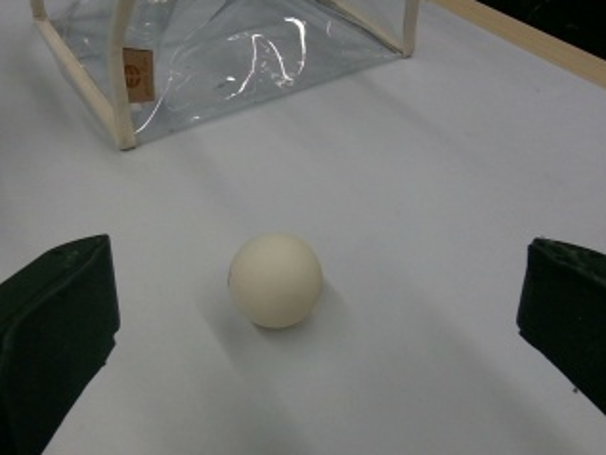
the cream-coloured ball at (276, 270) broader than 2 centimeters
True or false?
true
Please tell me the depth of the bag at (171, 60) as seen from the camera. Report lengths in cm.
32.9 centimeters
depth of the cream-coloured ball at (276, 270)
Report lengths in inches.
6.3 inches
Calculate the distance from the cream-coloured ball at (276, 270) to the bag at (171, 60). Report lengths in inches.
9.5 inches
